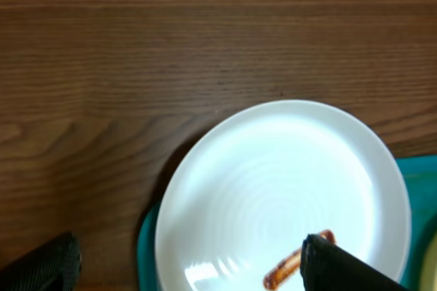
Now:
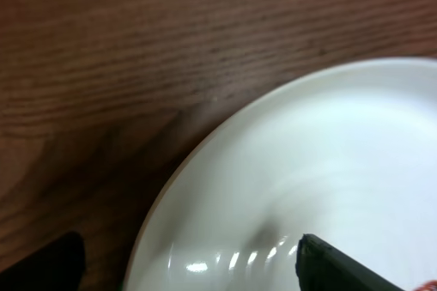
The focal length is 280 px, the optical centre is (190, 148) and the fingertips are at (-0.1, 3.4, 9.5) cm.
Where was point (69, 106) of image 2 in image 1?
[128, 102]
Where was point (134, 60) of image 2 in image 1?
[172, 81]
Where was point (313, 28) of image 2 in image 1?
[277, 80]
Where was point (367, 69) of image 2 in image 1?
[302, 106]
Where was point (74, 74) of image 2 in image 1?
[135, 83]
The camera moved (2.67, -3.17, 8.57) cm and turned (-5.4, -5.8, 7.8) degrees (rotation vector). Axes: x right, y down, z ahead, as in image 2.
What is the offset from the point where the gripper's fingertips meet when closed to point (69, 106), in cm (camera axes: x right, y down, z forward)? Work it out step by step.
In image 1: (128, 102)
Lens distortion: small
Without the rotation = (128, 102) rotated by (5.4, 5.8, -7.8) degrees = (149, 83)
Disparity in x = 149 − 69 = 80 px
Pixels from centre = 149 − 190 = -41 px
Depth = (focal length × move right − pixels from centre × move ahead) ÷ disparity = (280 × 2.67 − (-41) × 8.57) ÷ 80 = (747.6 − (-351.37)) ÷ 80 = 1098.97 ÷ 80 = 13.7 cm
Right of the camera = (x − centre x) × depth ÷ focal length = (69 − 190) × 13.7 ÷ 280 = -5.9 cm
Down from the camera = (y − centre y) × depth ÷ focal length = (106 − 148) × 13.7 ÷ 280 = -2.1 cm
Offset = (right, down, depth) − fingertips = (-5.9, -2.1, 13.7) − (-0.1, 3.4, 9.5) = (-5.8, -5.5, 4.2) cm
Between the fingers? no
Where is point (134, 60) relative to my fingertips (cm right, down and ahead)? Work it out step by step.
In image 1: (172, 81)
Lens distortion: small
Without the rotation = (172, 81) rotated by (5.4, 5.8, -7.8) degrees = (189, 54)
Disparity in x = 189 − 134 = 55 px
Pixels from centre = 189 − 190 = -1 px
Depth = (focal length × move right − pixels from centre × move ahead) ÷ disparity = (280 × 2.67 − (-1) × 8.57) ÷ 55 = (747.6 − (-8.57)) ÷ 55 = 756.17 ÷ 55 = 13.7 cm
Right of the camera = (x − centre x) × depth ÷ focal length = (134 − 190) × 13.7 ÷ 280 = -2.7 cm
Down from the camera = (y − centre y) × depth ÷ focal length = (60 − 148) × 13.7 ÷ 280 = -4.3 cm
Offset = (right, down, depth) − fingertips = (-2.7, -4.3, 13.7) − (-0.1, 3.4, 9.5) = (-2.6, -7.7, 4.2) cm
Between the fingers? no
